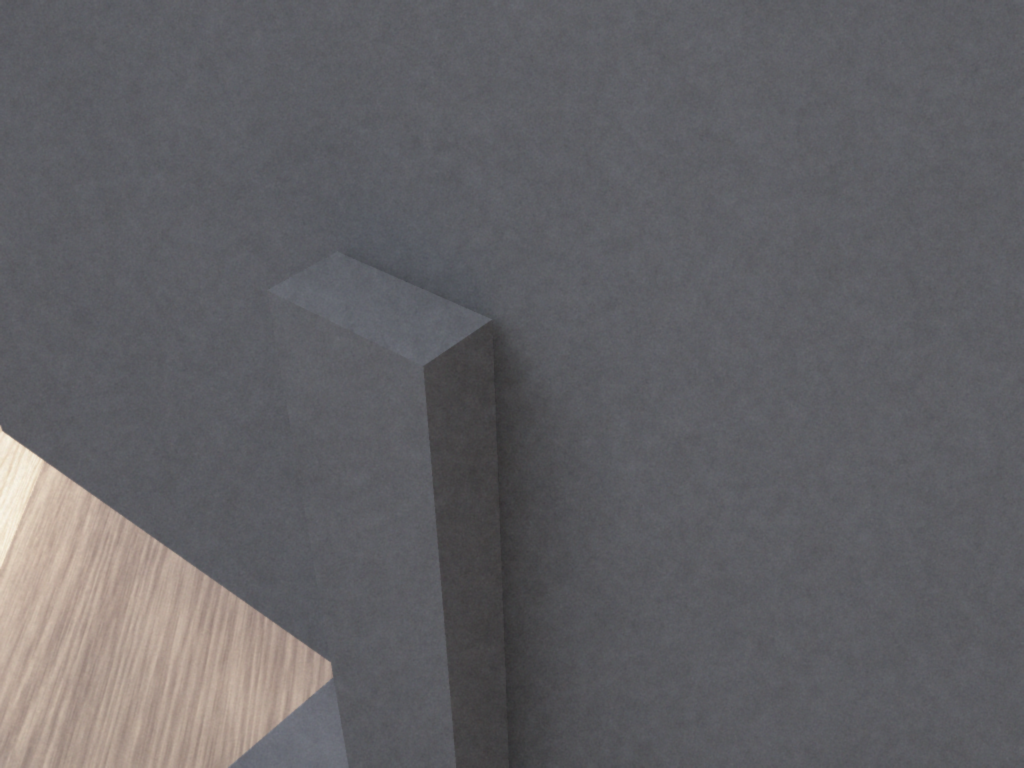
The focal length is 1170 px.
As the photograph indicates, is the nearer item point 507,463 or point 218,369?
point 507,463

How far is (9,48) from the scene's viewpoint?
38.4 cm

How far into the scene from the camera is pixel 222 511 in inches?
17.77

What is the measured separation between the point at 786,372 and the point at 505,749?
8.00 inches

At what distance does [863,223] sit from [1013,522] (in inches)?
2.52

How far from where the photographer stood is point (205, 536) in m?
0.474

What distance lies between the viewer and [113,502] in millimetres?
523

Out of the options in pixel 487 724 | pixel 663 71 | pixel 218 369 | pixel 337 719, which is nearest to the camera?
pixel 663 71

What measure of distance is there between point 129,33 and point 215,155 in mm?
42

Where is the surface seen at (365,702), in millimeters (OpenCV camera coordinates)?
(-48, 105, 385)

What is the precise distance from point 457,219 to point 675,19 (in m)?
0.083

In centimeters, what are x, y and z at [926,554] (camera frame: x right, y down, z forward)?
(8.4, 3.5, 23.8)

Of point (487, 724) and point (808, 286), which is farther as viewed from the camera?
point (487, 724)

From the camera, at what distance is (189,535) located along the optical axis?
48.4 centimetres

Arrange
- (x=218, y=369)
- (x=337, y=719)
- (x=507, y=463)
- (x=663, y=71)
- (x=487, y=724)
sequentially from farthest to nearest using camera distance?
(x=337, y=719) → (x=218, y=369) → (x=487, y=724) → (x=507, y=463) → (x=663, y=71)

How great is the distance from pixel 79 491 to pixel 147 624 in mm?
119

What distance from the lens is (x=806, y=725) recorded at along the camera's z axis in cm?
28.8

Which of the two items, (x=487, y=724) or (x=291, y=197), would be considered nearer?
(x=291, y=197)

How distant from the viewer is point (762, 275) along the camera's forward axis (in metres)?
0.231

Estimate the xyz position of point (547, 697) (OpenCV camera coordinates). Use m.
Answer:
(0.011, 0.097, 0.361)

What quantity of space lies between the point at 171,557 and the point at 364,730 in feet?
0.852

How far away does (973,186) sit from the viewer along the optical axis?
0.637 ft

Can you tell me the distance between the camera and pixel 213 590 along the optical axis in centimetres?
60.0
